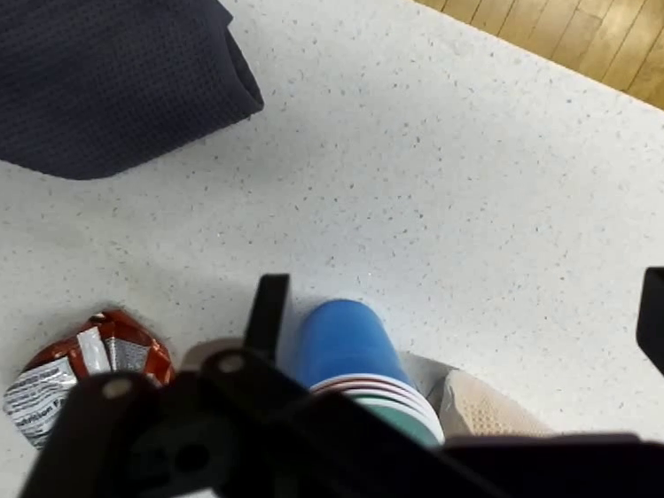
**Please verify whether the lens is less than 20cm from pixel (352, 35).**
No

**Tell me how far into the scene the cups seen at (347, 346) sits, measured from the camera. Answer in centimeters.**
In this image, the depth of the cups seen at (347, 346) is roughly 37.1cm.

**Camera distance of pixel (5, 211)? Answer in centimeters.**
Pixel (5, 211) appears at a camera distance of 41.3cm.

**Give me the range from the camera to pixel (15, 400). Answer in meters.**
Along the camera's viewing axis, pixel (15, 400) is 0.409m out.

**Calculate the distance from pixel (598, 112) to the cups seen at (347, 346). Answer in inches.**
The direct distance between pixel (598, 112) and the cups seen at (347, 346) works out to 8.3in.

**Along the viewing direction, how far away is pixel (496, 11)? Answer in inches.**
Along the camera's viewing axis, pixel (496, 11) is 48.4in out.

